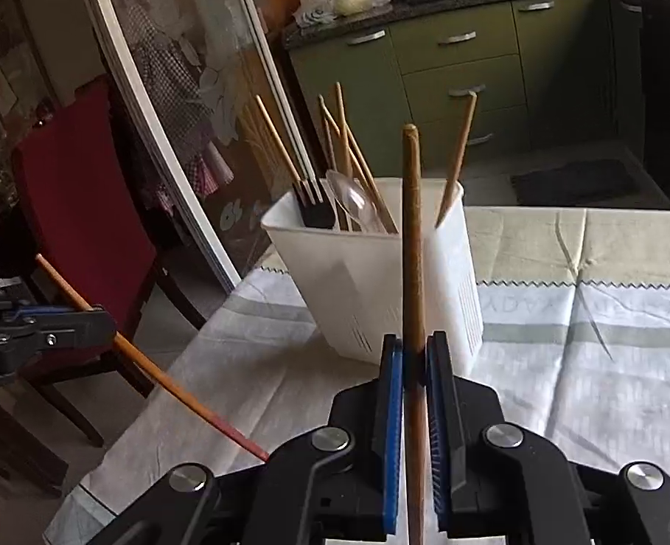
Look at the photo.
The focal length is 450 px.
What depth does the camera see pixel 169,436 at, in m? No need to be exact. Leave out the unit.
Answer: 0.42
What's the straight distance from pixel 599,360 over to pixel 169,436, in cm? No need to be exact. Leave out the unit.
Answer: 40
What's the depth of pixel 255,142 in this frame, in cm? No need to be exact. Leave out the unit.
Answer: 135
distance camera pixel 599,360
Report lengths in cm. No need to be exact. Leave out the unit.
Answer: 31
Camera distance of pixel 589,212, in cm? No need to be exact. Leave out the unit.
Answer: 45
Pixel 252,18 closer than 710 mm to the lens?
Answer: No
